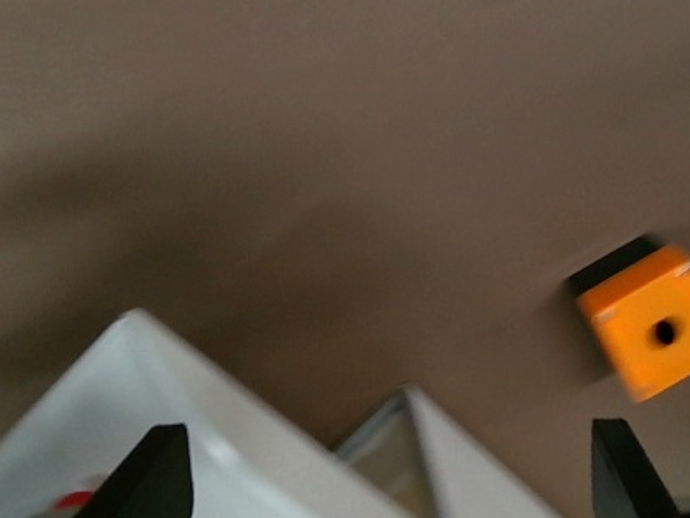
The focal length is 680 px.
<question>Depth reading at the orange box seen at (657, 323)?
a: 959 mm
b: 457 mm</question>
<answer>b</answer>
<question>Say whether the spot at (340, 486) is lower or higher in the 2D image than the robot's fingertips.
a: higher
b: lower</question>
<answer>b</answer>
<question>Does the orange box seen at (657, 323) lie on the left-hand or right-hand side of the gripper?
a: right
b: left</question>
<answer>a</answer>
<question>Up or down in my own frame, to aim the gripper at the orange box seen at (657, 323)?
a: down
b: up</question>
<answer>a</answer>
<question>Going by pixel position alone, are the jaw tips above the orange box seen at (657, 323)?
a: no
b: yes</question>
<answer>a</answer>
